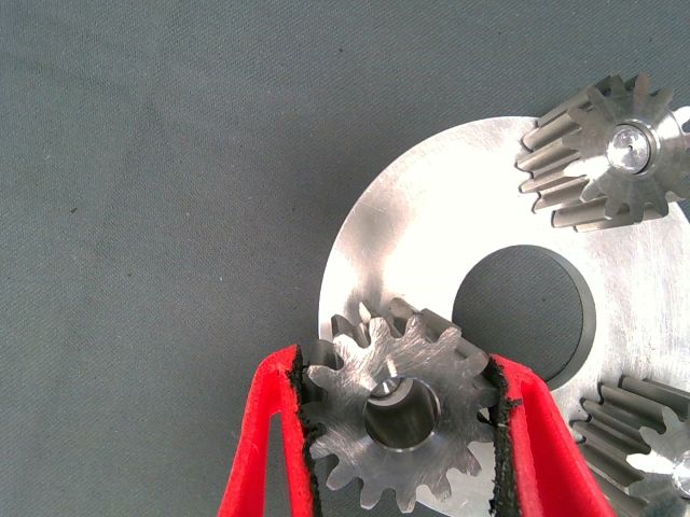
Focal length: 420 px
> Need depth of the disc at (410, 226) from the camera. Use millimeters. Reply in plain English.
Looks like 135mm.
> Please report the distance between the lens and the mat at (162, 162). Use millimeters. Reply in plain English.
That's 135mm.
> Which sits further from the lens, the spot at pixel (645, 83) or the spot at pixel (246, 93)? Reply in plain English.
That's the spot at pixel (246, 93).
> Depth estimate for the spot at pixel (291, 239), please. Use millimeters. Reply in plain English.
The spot at pixel (291, 239) sits about 139mm away.
